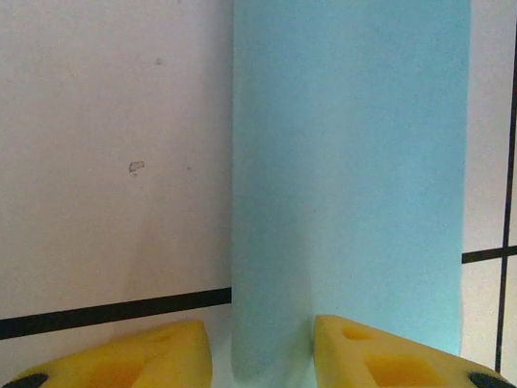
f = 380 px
how far forward along the approach axis is the light-blue paper sheet at (351, 49) relative to the finger tips
I need it in inches.
About 1.7 inches, forward only.
How far should the fingers shift up or down, in the wrist frame, to be in line with the light-blue paper sheet at (351, 49) (inches)?
Just 2.4 inches up.
Is the light-blue paper sheet at (351, 49) left or right of the robot hand?
Hmm, right.
